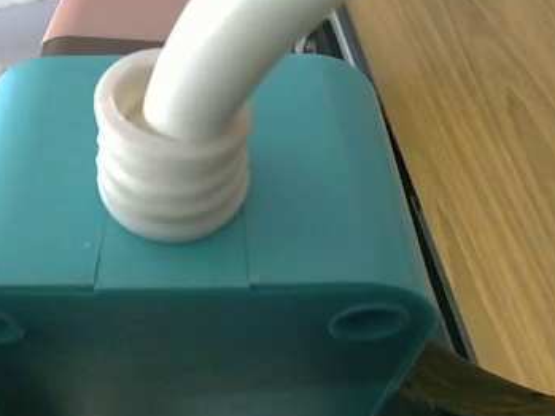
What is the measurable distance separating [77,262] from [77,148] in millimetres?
14

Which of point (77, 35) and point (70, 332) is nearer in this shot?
point (70, 332)

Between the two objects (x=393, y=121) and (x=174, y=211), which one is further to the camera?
(x=393, y=121)

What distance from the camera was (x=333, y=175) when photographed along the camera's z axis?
0.212ft

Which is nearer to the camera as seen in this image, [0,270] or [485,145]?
[0,270]

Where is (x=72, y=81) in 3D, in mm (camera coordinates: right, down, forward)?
(-23, -14, 69)

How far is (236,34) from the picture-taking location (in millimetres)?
43

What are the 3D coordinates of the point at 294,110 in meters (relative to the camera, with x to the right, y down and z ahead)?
(0.002, -0.011, 0.070)

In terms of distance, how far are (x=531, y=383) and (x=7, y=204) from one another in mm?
318

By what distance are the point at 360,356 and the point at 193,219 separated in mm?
24

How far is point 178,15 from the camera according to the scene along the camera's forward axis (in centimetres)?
9.7

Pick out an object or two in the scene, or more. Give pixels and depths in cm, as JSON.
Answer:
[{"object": "strip", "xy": [175, 331], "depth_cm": 6.0}]

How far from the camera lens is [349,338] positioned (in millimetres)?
63

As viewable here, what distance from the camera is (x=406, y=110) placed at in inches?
17.26

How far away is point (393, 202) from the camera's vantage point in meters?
0.066

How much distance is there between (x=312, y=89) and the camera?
7.2cm

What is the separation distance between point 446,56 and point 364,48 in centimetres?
12.0

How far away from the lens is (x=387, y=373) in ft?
0.233
